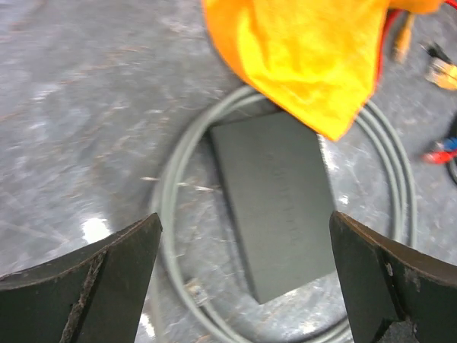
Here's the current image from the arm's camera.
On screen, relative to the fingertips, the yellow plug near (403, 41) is higher.
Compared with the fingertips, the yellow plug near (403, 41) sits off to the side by 0.179 m right.
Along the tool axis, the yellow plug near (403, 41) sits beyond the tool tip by 0.257 m.
